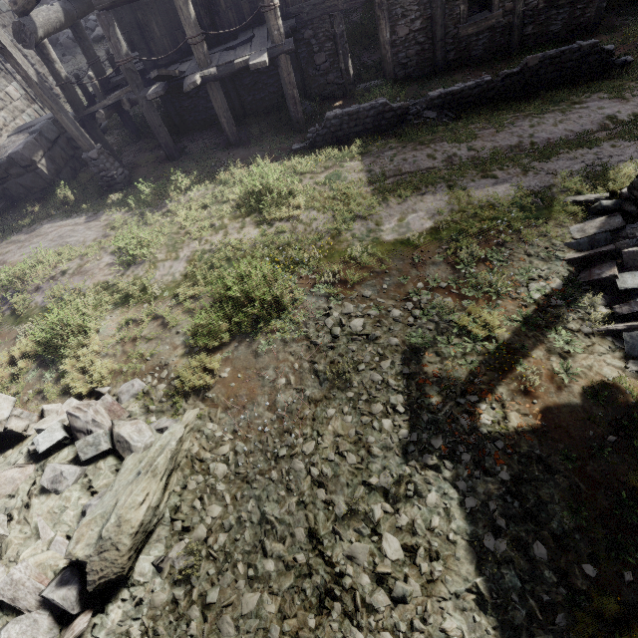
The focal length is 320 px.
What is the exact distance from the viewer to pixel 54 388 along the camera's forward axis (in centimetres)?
625

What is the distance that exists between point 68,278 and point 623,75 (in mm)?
15889

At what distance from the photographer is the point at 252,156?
415 inches

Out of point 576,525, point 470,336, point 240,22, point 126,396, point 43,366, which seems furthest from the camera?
point 240,22

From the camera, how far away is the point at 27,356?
689 cm

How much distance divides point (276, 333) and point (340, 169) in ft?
17.5

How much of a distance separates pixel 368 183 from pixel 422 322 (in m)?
4.41

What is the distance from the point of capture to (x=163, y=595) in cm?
398

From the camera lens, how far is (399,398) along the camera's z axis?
482 cm

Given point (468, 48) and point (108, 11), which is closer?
point (108, 11)

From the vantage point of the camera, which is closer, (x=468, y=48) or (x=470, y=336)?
(x=470, y=336)

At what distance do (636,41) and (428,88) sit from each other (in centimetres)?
610

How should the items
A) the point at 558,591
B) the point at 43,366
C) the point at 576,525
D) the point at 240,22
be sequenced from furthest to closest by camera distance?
the point at 240,22 → the point at 43,366 → the point at 576,525 → the point at 558,591

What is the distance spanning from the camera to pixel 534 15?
34.2ft

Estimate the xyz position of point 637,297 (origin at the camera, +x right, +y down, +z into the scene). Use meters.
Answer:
(4.78, -0.32, 4.79)

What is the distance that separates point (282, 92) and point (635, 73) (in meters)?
10.1

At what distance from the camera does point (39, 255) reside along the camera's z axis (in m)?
8.75

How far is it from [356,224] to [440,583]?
6.29 meters

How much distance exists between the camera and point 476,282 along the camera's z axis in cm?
574

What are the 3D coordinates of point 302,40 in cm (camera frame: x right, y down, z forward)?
(-56, -943, 1080)

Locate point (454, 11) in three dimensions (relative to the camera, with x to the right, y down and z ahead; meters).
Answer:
(4.36, -9.93, 10.30)

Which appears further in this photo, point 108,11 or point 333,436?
point 108,11

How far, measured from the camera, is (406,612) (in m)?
3.48
